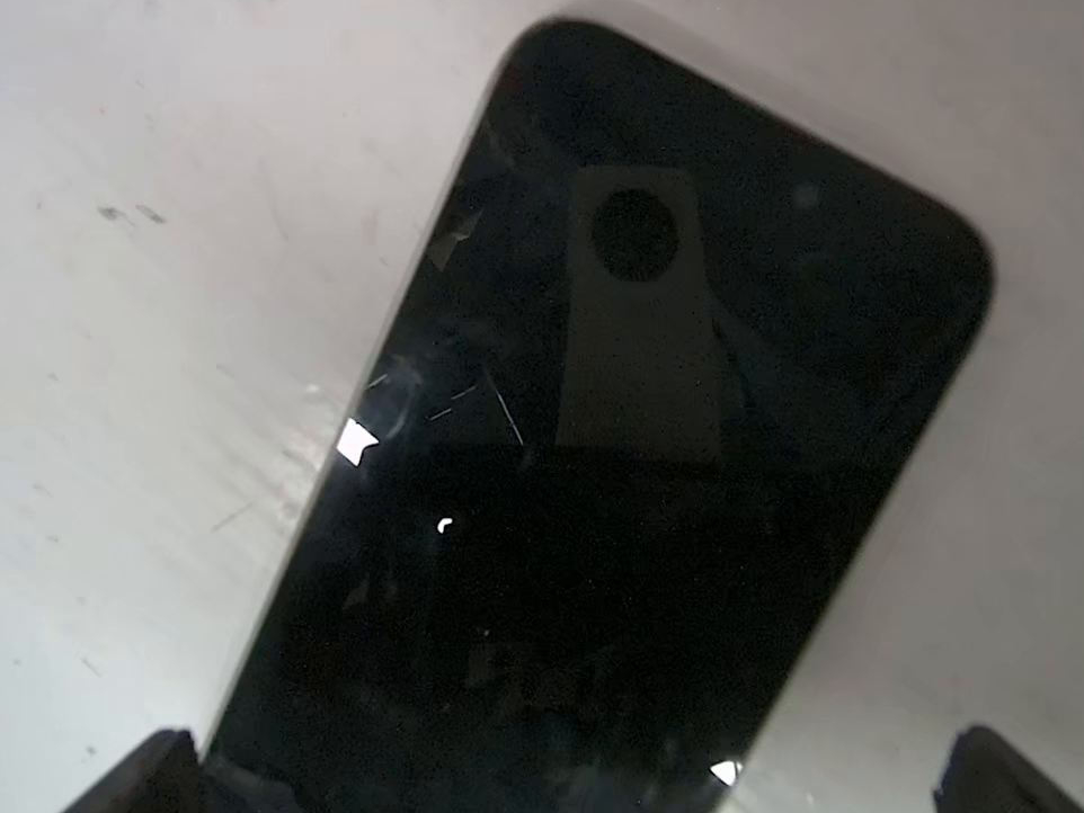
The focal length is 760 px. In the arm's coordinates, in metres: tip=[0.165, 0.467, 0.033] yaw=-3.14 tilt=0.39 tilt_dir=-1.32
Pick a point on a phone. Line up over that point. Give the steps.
Phone: at (609, 489)
Where the gripper would land: (577, 686)
Offset right in the picture ≈ 0.005 m
Offset up in the picture ≈ 0.028 m
Picture right, in the arm's axes = (cos(yaw), sin(yaw)) = (cos(-3.14), sin(-3.14)) = (-1.000, -0.002)
Picture up, in the arm's axes = (-sin(yaw), cos(yaw)) = (0.002, -1.000)
Move = offset right · picture right + offset up · picture up = 0.005 · (-1.000, -0.002) + 0.028 · (0.002, -1.000) = (-0.005, -0.028) m
Target = tip + move = (0.165, 0.467) + (-0.005, -0.028) = (0.160, 0.439) m
Length of the move = √((-0.005)² + (-0.028)²) = 0.028 m
Lined up to begin with (within 0.02 m)? 0.028 ≥ 0.02, so no
